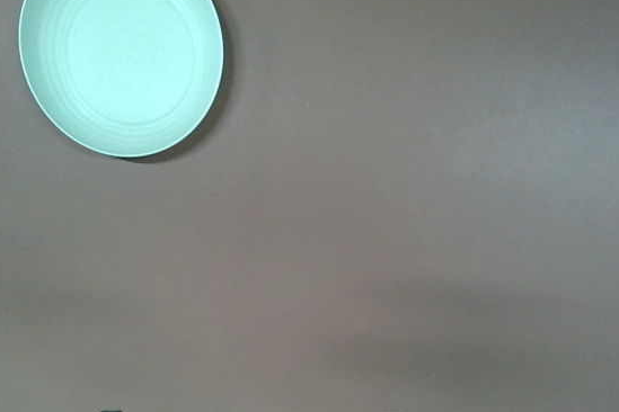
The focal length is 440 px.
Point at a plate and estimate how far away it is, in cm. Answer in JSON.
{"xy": [122, 65], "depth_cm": 50.0}
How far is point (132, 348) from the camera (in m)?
0.580
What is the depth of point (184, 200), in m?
0.535
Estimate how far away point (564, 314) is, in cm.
54.9
